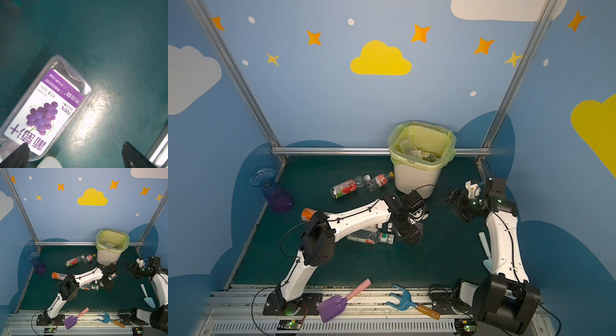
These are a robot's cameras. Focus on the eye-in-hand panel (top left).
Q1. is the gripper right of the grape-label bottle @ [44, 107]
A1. Yep.

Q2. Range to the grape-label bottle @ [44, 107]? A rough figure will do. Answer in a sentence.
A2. The range from the camera to the grape-label bottle @ [44, 107] is 4 inches.

